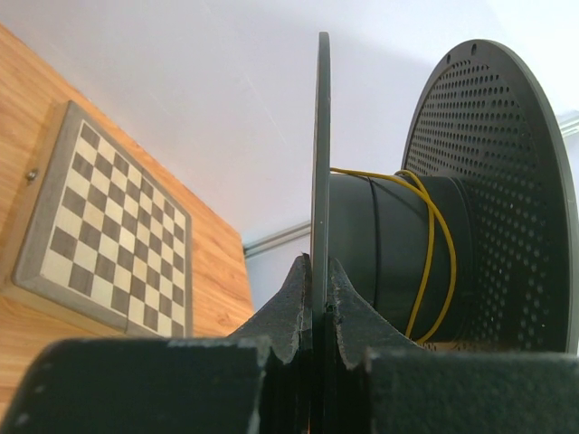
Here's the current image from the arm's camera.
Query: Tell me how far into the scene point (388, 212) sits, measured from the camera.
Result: 15.8 cm, roughly.
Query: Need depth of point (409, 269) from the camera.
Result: Maybe 15.1 cm.
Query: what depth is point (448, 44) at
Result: Estimated at 68.9 cm.
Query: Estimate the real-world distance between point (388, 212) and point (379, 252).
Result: Just about 1.8 cm.
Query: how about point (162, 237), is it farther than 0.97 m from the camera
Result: no
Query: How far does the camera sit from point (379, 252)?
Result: That's 15.0 cm.
